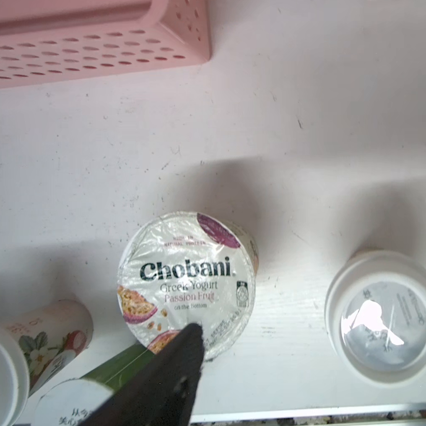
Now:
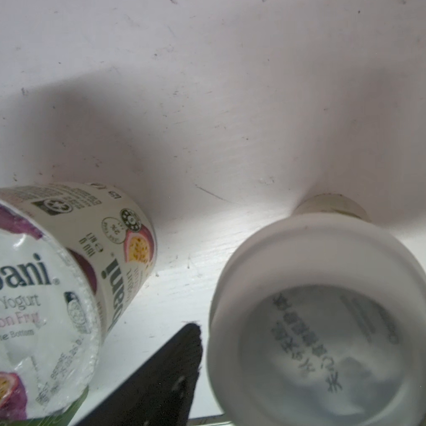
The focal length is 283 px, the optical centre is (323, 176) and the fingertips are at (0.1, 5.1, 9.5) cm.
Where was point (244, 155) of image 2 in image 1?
[326, 216]
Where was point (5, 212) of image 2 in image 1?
[224, 232]
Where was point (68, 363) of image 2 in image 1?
[226, 327]
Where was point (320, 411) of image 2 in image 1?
[380, 362]
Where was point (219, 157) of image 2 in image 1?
[311, 216]
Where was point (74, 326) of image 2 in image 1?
[237, 303]
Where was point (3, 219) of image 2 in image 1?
[220, 235]
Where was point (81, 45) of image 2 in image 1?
[243, 142]
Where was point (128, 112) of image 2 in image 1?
[261, 182]
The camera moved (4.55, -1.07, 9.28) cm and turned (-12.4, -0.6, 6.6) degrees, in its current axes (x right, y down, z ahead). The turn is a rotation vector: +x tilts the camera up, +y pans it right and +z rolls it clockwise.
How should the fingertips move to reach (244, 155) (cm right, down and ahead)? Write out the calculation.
In image 1: (326, 216)
Lens distortion: small
With the camera's turn undone = (326, 216) rotated by (12.4, 0.6, -6.6) degrees = (330, 154)
Parallax in x = 330 − 244 = 86 px
Pixels from centre = 330 − 323 = 7 px
Depth = (focal length × move right − pixels from centre × move ahead) / parallax = (283 × 4.55 − 7 × 9.28) / 86 = (1287.65 − 64.96) / 86 = 1222.69 / 86 = 14.2 cm
Right of the camera = (x − centre x) × depth / focal length = (244 − 323) × 14.2 / 283 = -4.0 cm
Down from the camera = (y − centre y) × depth / focal length = (155 − 176) × 14.2 / 283 = -1.1 cm
From the fingertips = (right, down, depth) − fingertips = (-4.0, -1.1, 14.2) − (0.1, 5.1, 9.5) = (-4.1, -6.2, 4.7) cm
Would the fingertips close on that exact spot? no
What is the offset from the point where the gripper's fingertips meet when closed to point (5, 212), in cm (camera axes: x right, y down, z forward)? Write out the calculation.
In image 1: (224, 232)
Lens distortion: small
With the camera's turn undone = (224, 232) rotated by (12.4, 0.6, -6.6) degrees = (233, 181)
Parallax in x = 233 − 5 = 228 px
Pixels from centre = 233 − 323 = -90 px
Depth = (focal length × move right − pixels from centre × move ahead) / parallax = (283 × 4.55 − (-90) × 9.28) / 228 = (1287.65 − (-835.2)) / 228 = 2122.85 / 228 = 9.3 cm
Right of the camera = (x − centre x) × depth / focal length = (5 − 323) × 9.3 / 283 = -10.5 cm
Down from the camera = (y − centre y) × depth / focal length = (212 − 176) × 9.3 / 283 = 1.2 cm
From the fingertips = (right, down, depth) − fingertips = (-10.5, 1.2, 9.3) − (0.1, 5.1, 9.5) = (-10.6, -3.9, -0.2) cm
Would the fingertips close on that exact spot? no
